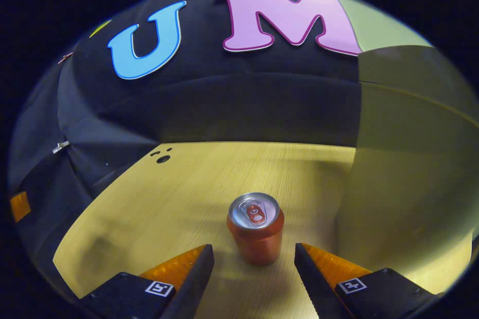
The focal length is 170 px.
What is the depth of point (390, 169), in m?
0.09
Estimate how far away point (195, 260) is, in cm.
11.1
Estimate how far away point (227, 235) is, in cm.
25.9
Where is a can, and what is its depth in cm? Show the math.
Pixel: (256, 218)
Opposite edges: (227, 224), (282, 232)
Span in the image = √((282 − 227)² + (232 − 224)²) = 56 px
Actual span ≈ 5.5 cm
Distance from the camera = focal length × actual span ÷ span in the image = 170 × 5.5 ÷ 56 = 16.7 cm
